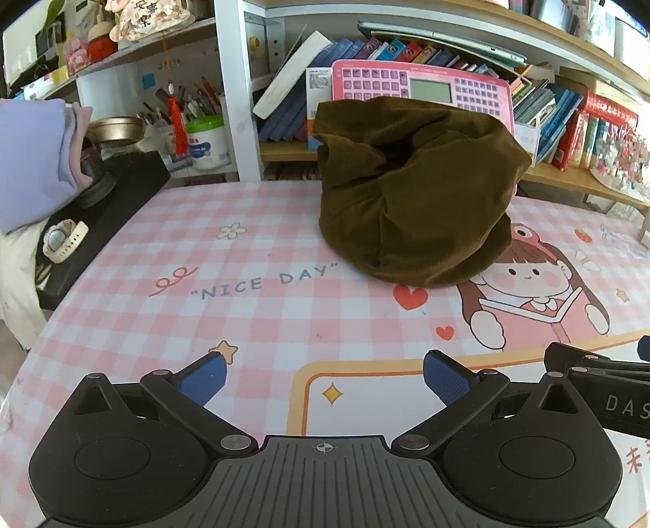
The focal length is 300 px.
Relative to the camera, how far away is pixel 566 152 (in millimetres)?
440

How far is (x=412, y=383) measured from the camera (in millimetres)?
212

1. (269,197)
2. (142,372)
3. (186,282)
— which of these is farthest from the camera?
(269,197)

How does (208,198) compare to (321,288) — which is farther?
(208,198)

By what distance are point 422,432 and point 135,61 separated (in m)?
0.97

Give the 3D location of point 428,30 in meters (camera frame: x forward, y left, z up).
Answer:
(0.331, -0.162, 0.389)

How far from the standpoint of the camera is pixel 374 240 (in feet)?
0.98

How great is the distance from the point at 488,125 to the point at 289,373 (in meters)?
0.32

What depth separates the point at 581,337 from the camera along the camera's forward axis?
0.22 m

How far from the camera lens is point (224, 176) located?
21.84 inches

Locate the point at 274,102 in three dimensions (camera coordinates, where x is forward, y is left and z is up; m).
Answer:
(0.390, 0.074, 0.262)

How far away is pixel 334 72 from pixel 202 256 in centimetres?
33.4

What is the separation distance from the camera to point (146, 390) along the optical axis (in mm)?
73

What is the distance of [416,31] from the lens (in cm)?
33.6

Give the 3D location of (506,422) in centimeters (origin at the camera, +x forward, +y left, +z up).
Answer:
(5.7, -4.3, -3.4)

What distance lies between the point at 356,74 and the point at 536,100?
358mm

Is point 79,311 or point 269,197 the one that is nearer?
point 79,311

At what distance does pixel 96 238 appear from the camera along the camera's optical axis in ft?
1.16

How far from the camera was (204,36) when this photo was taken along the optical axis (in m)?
0.49

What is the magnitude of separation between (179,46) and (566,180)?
3.132 ft

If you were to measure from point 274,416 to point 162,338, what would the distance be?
13.3 cm

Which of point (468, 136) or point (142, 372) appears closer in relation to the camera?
point (142, 372)

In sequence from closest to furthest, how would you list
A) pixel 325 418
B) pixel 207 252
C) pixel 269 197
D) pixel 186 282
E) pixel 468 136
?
pixel 325 418
pixel 468 136
pixel 186 282
pixel 207 252
pixel 269 197
